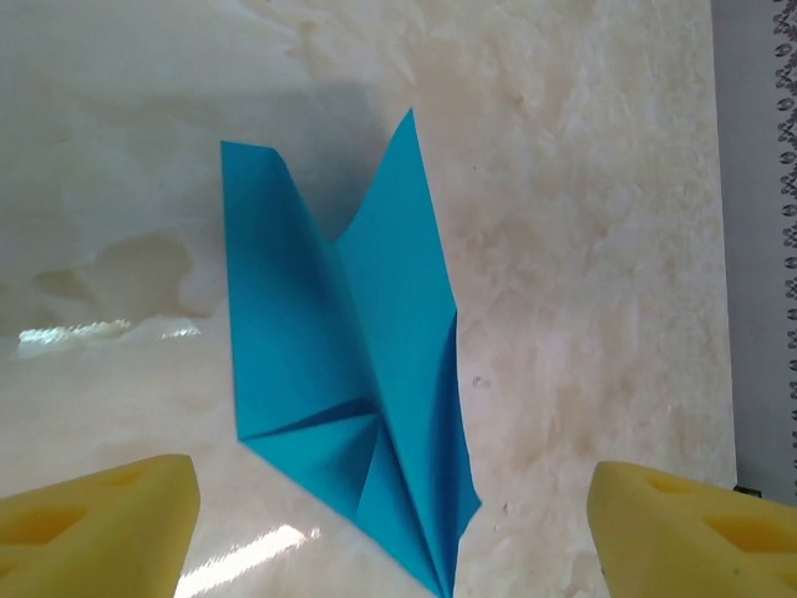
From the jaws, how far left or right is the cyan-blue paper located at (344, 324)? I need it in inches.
Left by 0.8 in.
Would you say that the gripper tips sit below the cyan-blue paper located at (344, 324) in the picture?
Yes.
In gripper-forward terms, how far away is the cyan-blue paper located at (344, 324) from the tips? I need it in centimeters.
9.5 cm.
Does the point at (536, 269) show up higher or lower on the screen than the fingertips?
Higher.
